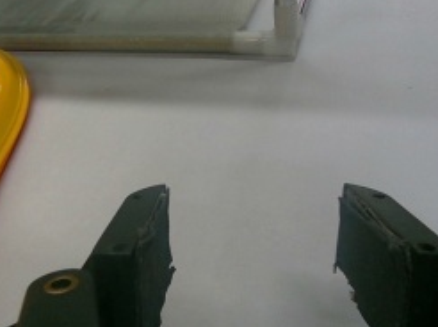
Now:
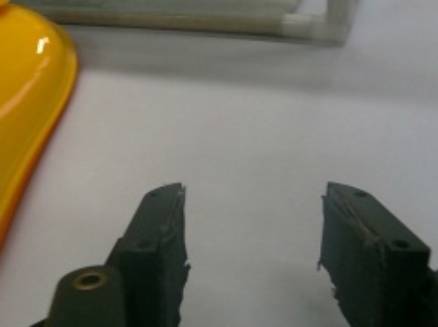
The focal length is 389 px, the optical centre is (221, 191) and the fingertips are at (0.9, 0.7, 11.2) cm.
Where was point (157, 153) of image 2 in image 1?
[116, 179]
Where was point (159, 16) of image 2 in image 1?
[111, 39]
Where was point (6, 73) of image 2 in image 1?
out of view
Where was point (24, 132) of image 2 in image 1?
out of view
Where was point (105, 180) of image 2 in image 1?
[64, 210]
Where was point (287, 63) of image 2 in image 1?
[241, 79]
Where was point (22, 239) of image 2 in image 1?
out of view
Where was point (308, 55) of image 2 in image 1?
[261, 71]
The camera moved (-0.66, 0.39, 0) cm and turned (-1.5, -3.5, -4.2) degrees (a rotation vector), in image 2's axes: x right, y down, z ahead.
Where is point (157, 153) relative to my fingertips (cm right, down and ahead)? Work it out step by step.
In image 1: (116, 179)
Lens distortion: small
Without the rotation = (116, 179) rotated by (1.5, 3.5, 4.2) degrees = (142, 162)
Parallax in x = 142 - 157 = -15 px
Pixels from centre = 142 - 221 = -79 px
Depth = (focal length · move right - pixels from centre · move ahead) / parallax = (389 · (-0.66) - (-79) · 0) / (-15) = (-256.74 - 0) / (-15) = -256.74 / (-15) = 17.1 cm
Right of the camera = (x - centre x) · depth / focal length = (157 - 221) · 17.1 / 389 = -2.8 cm
Down from the camera = (y - centre y) · depth / focal length = (153 - 191) · 17.1 / 389 = -1.7 cm
Offset = (right, down, depth) - fingertips = (-2.8, -1.7, 17.1) - (0.9, 0.7, 11.2) = (-3.7, -2.4, 5.9) cm
Would closing now pinch that exact spot? no
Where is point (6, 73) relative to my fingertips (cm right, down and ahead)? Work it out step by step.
In image 1: out of view, so can't triangulate
Estimated depth ≈ 18.1 cm
Right of the camera = (x - centre x) · depth / focal length = (6 - 221) · 18.1 / 389 = -10.0 cm
Down from the camera = (y - centre y) · depth / focal length = (73 - 191) · 18.1 / 389 = -5.5 cm
Offset = (right, down, depth) - fingertips = (-10.0, -5.5, 18.1) - (0.9, 0.7, 11.2) = (-10.9, -6.2, 6.9) cm
Would closing now pinch that exact spot? no
